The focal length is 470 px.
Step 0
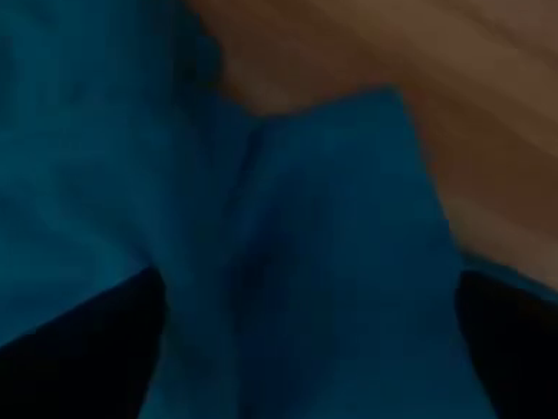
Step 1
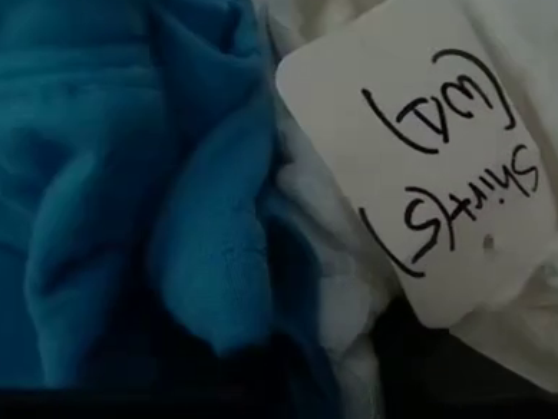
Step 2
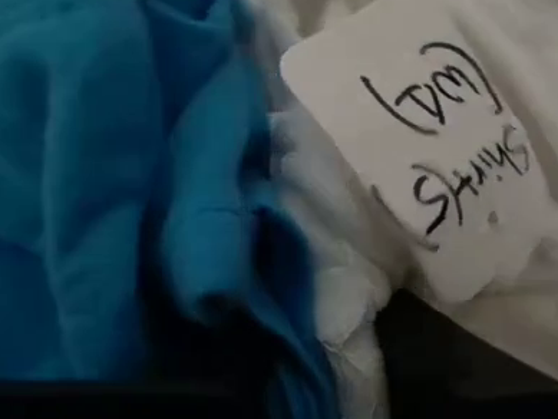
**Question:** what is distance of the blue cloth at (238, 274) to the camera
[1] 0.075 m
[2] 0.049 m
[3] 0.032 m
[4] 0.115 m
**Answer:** 1

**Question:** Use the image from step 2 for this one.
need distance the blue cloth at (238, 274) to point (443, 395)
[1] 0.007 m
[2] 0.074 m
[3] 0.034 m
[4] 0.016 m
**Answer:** 3

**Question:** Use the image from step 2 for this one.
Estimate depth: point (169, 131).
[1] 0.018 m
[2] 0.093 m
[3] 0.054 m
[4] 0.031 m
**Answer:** 2

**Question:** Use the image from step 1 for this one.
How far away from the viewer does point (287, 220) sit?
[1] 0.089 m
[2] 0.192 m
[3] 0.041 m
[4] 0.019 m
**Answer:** 1

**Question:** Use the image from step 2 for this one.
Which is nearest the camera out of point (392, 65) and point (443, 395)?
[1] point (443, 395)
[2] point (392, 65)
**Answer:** 1

